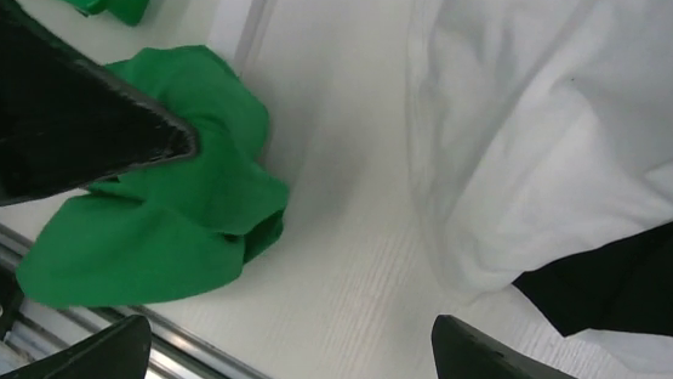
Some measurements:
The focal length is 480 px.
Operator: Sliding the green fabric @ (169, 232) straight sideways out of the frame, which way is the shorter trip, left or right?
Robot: Left.
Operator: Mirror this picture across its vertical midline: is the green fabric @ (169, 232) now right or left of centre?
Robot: Right.
